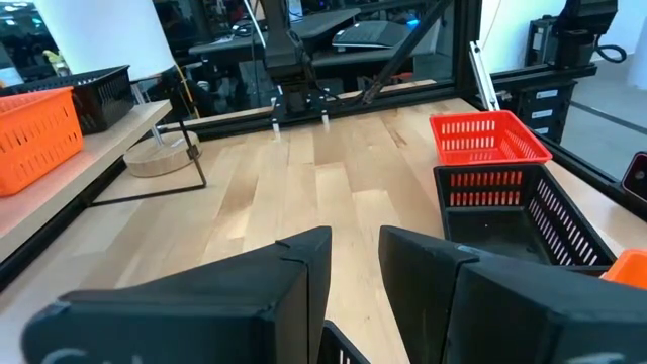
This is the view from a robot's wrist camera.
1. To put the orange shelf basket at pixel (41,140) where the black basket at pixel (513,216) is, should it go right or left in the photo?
right
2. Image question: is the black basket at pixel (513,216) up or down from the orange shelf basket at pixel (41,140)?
down
